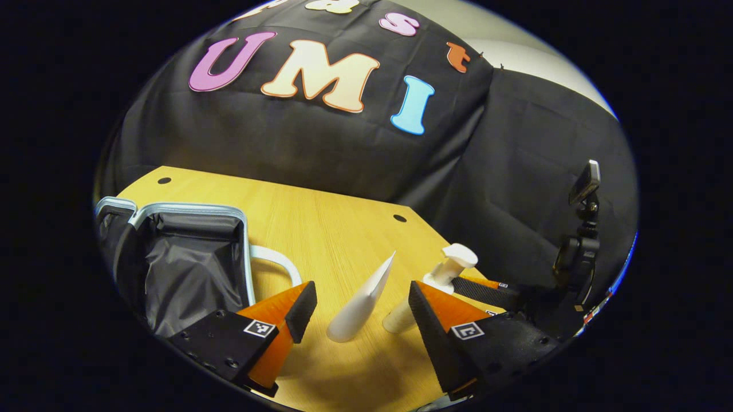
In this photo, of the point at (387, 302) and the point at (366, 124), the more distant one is the point at (366, 124).
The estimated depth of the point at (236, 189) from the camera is 446 mm.
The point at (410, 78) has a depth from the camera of 507 mm.
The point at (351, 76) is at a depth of 446 mm.
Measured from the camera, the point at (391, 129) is 601 mm away.
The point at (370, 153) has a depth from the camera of 634 mm.
